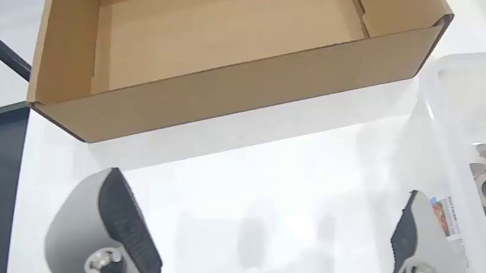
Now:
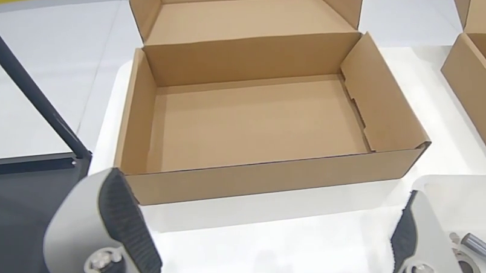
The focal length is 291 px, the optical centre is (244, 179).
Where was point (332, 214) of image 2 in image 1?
[320, 131]
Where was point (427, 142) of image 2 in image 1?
[448, 16]
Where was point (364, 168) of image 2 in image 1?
[359, 64]
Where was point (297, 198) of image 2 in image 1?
[276, 115]
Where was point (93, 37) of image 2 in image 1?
out of view
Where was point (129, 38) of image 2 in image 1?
out of view
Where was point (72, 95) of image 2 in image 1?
hidden
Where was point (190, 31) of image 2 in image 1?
out of view
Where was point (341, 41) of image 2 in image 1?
out of view
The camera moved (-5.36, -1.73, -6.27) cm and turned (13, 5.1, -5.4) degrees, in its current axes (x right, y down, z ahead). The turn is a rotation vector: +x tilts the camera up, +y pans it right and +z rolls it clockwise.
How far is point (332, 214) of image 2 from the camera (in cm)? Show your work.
Match in image 1: (320, 131)
Lens distortion: small
Corrected for the turn = (320, 131) rotated by (-13, -5.1, 5.4) degrees = (293, 204)
Parallax in x = 293 − 332 = -39 px
Pixels from centre = 293 − 244 = 49 px
Depth = (focal length × move right − pixels from centre × move ahead) ÷ parallax = (291 × (-5.36) − 49 × (-6.27)) ÷ (-39) = (-1559.76 − (-307.23)) ÷ (-39) = -1252.53 ÷ (-39) = 32.1 cm
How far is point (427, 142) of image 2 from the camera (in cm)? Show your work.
Match in image 1: (448, 16)
Lens distortion: too large to triangulate
Estimated depth ≈ 29.2 cm
